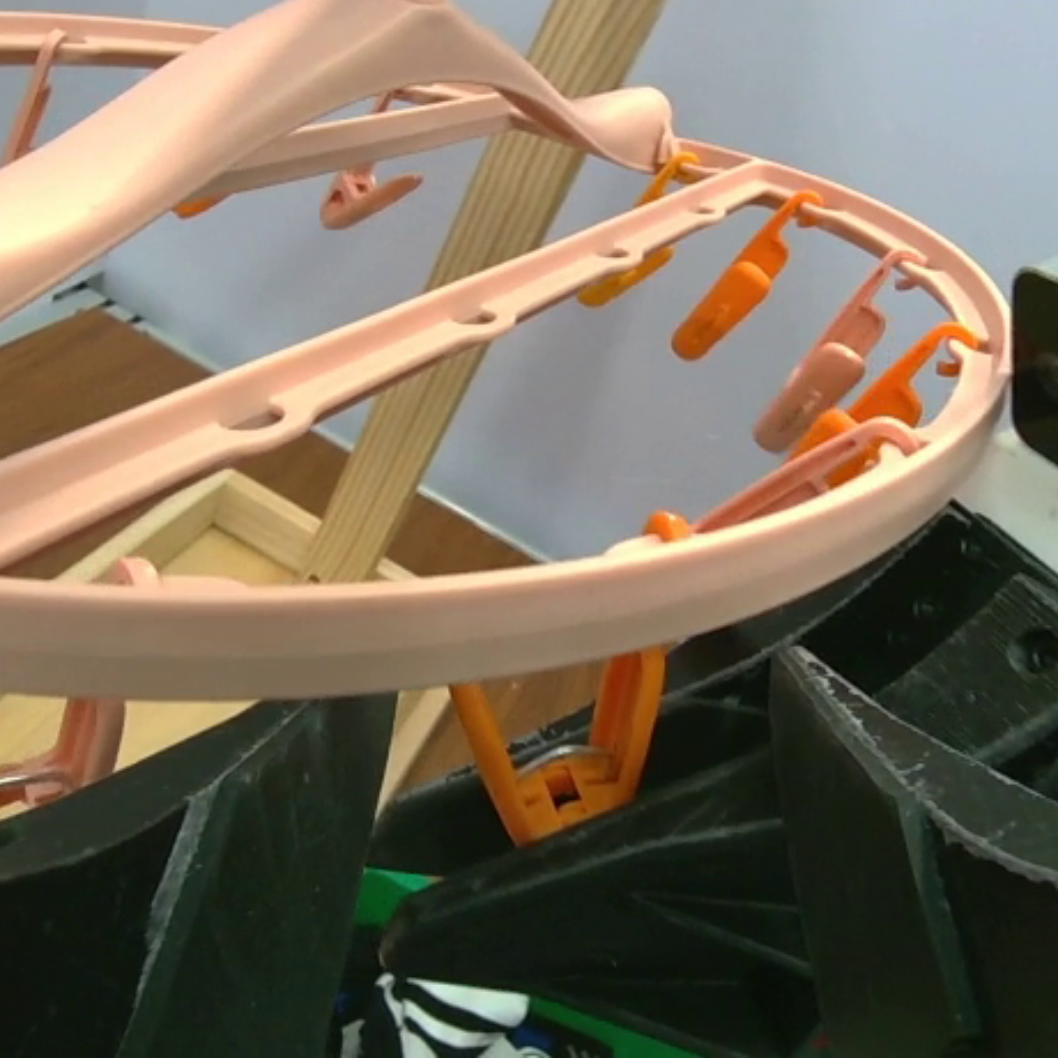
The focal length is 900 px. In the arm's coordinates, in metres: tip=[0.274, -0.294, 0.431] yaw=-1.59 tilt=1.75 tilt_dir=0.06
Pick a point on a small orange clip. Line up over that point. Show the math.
Small orange clip: pixel (564, 787)
Where the gripper would land: (537, 729)
Offset right in the image ≈ 0.007 m
Offset up in the image ≈ -0.009 m
Image right, in the arm's axes = (cos(yaw), sin(yaw)) = (cos(-1.59), sin(-1.59)) = (-0.019, -1.000)
Image up, in the arm's axes = (-sin(yaw), cos(yaw)) = (1.000, -0.019)
Move = offset right × image right + offset up × image up = 0.007 × (-0.019, -1.000) + (-0.009) × (1.000, -0.019) = (-0.009, -0.007) m
New position = tip + move = (0.274, -0.294) + (-0.009, -0.007) = (0.265, -0.301) m
Length of the move = √((-0.009)² + (-0.007)²) = 0.011 m
Already lined up (within 0.02 m)? 0.011 < 0.02, so yes
